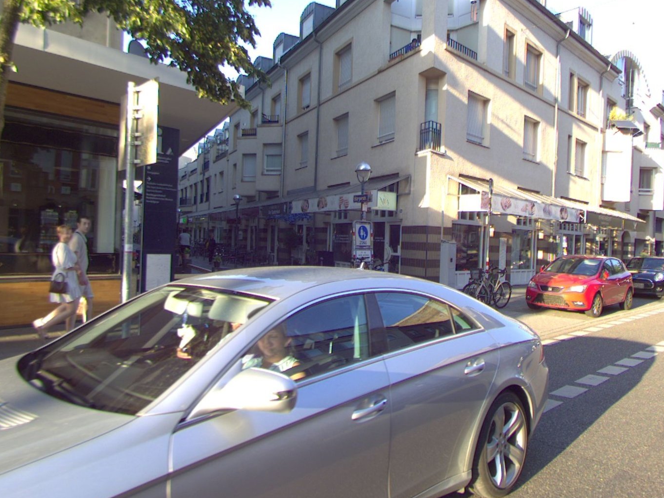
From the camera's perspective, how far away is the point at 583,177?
22.4 meters

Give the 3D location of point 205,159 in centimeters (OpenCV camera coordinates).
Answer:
(-1192, -810, 4596)

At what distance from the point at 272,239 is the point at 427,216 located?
15.2 metres

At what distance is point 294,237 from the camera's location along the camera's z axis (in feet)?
76.4

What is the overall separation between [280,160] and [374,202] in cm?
1281

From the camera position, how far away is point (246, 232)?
3204 cm

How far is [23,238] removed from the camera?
18825mm

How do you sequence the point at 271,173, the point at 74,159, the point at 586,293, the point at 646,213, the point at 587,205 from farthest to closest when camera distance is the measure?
the point at 646,213 > the point at 271,173 > the point at 587,205 > the point at 586,293 > the point at 74,159

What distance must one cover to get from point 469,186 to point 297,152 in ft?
34.0

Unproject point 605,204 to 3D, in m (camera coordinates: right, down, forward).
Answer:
(13.86, -2.15, 24.22)

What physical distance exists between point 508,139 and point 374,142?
4.96 m

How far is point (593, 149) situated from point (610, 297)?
13.9 m

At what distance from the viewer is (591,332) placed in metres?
9.00

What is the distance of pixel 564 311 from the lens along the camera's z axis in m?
11.9

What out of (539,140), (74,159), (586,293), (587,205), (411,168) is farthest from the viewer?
(587,205)

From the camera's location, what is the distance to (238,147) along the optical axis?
30182mm

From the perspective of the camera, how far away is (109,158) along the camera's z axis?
855cm

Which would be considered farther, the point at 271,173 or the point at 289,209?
the point at 271,173

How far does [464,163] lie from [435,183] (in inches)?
66.6

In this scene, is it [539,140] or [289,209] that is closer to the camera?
[539,140]

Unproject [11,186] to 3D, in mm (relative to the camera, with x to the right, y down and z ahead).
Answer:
(-10246, -1931, 15841)

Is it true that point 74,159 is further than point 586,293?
No

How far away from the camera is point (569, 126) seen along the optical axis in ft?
69.8
